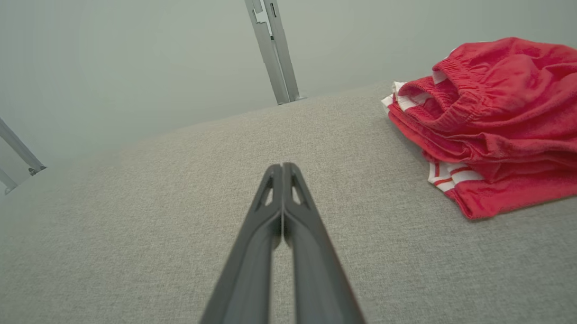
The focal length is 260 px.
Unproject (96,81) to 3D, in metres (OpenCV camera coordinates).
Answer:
(-0.593, -0.250, 0.749)

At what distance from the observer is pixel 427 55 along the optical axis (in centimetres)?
71.4

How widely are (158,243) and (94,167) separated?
30.8 cm

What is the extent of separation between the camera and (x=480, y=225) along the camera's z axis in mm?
203

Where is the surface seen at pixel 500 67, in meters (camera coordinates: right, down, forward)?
(0.172, -0.077, 0.214)

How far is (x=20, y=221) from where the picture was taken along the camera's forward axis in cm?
37.6

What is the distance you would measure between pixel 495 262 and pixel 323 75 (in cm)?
65.2

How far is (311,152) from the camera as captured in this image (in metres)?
0.315

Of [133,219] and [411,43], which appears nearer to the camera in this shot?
[133,219]

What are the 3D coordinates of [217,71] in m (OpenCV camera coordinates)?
(-0.206, -0.264, 0.736)

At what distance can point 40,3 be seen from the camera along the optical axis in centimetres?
61.6

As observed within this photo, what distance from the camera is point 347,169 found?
0.913 feet

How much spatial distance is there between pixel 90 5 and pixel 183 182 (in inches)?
25.80

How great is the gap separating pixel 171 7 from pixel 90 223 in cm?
57.6

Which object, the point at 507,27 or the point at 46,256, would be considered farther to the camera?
the point at 507,27

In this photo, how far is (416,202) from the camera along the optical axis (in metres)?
0.230

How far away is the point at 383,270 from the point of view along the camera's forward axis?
7.70 inches

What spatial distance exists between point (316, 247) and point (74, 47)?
95.0 cm

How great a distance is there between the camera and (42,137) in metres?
0.875

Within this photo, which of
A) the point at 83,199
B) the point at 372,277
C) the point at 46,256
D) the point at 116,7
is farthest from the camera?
the point at 116,7

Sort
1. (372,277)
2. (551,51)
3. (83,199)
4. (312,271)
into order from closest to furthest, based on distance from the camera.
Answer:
(312,271), (372,277), (551,51), (83,199)

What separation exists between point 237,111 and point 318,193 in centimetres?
61.4

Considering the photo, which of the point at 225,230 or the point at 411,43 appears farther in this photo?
the point at 411,43
